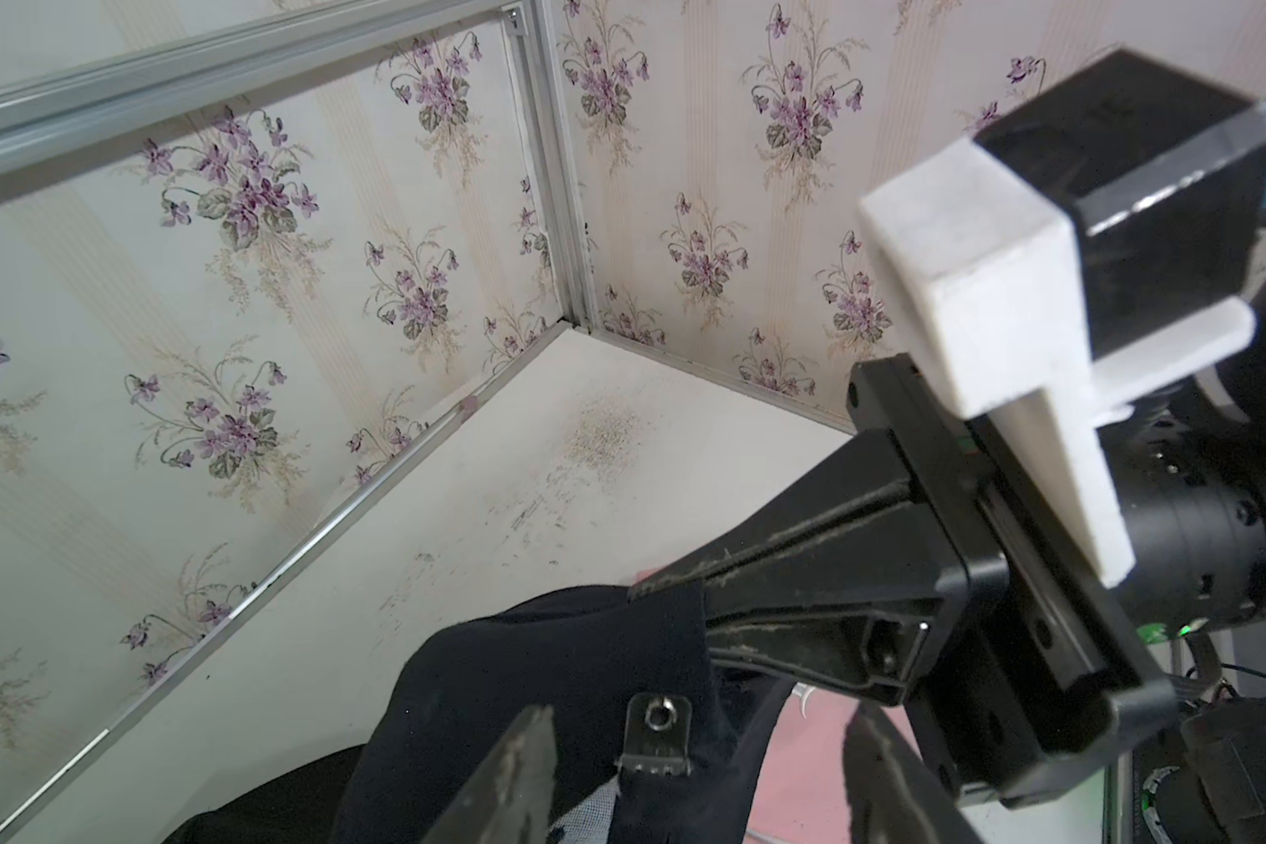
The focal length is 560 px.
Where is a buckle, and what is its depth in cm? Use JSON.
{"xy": [657, 734], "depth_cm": 12.6}
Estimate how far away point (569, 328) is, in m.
0.823
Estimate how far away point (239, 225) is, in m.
0.472
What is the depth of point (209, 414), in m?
0.495
